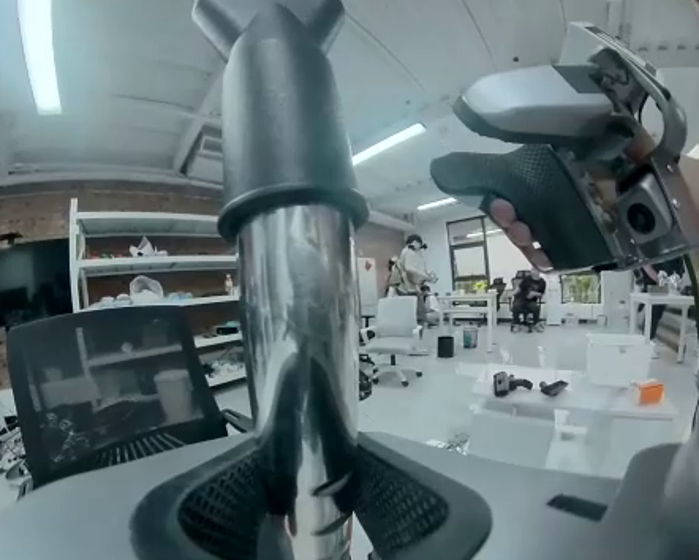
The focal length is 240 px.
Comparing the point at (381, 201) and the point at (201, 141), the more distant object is the point at (381, 201).
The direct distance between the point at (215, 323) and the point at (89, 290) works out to 1.54 m.
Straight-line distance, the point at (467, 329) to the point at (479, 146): 2.92 m.
